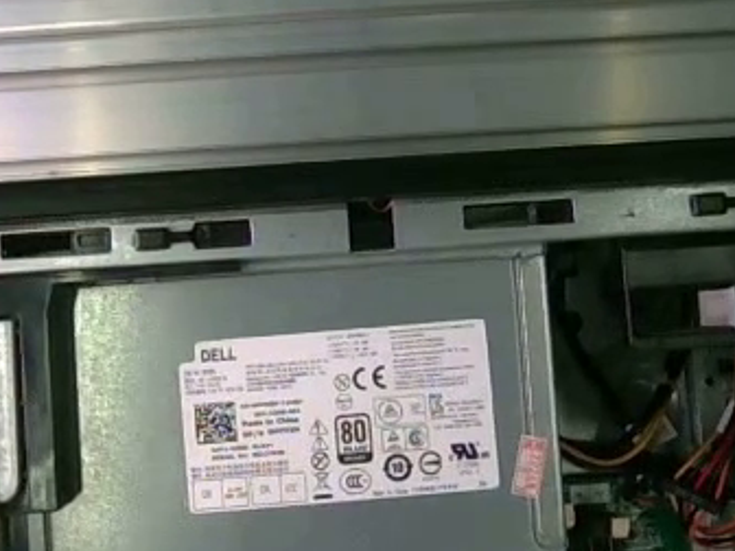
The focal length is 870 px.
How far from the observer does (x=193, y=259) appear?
0.205 metres

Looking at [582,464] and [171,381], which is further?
[582,464]

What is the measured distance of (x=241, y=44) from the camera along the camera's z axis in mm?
376

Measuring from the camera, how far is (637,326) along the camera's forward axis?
8.91 inches

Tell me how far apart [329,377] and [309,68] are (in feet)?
0.656

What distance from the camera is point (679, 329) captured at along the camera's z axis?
228 millimetres

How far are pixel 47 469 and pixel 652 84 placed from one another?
30.5 cm

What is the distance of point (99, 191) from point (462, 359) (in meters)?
0.098

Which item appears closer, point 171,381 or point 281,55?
point 171,381

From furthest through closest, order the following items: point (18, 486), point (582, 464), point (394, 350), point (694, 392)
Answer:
point (694, 392), point (582, 464), point (394, 350), point (18, 486)

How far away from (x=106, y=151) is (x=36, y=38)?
0.060 metres

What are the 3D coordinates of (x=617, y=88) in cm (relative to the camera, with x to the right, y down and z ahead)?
(10.9, -8.2, 38.8)

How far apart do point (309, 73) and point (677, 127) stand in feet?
0.533

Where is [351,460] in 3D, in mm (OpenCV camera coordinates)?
(-4, 46, 216)

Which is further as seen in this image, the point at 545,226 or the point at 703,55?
the point at 703,55

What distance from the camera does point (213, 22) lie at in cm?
37.6

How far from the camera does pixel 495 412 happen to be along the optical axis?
0.219 metres

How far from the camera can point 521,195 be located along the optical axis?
0.213 metres

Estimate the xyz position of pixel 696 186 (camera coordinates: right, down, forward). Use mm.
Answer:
(80, -22, 217)

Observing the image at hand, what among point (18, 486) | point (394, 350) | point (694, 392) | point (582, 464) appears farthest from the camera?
point (694, 392)

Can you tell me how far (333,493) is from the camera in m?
0.215

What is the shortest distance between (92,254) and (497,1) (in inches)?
9.79

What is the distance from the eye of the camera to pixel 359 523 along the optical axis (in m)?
0.215
